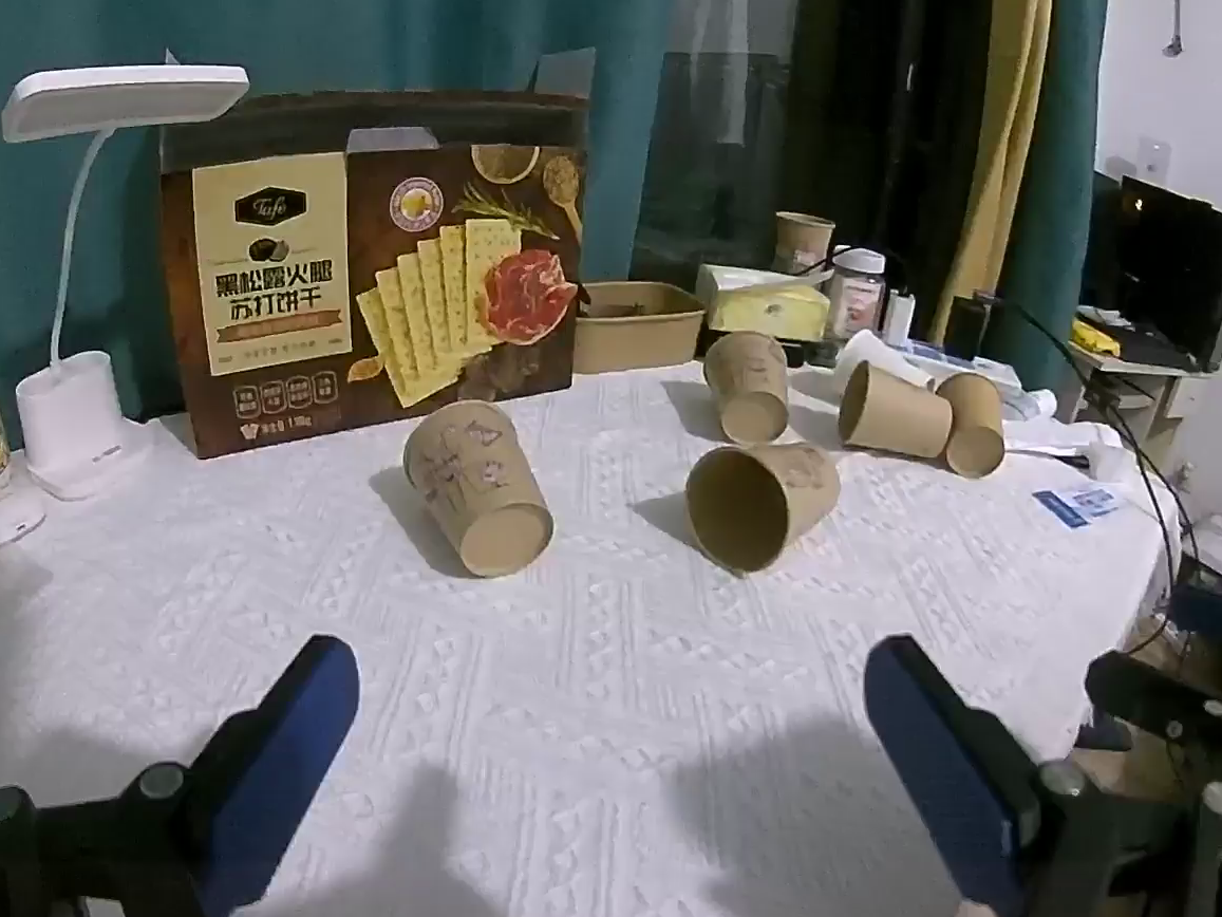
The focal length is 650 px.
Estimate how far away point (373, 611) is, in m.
0.316
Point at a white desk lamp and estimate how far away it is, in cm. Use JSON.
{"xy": [78, 441], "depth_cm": 36.7}
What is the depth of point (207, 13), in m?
0.345
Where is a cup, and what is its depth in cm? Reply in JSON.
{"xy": [466, 460], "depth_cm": 34.7}
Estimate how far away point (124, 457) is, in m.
0.385
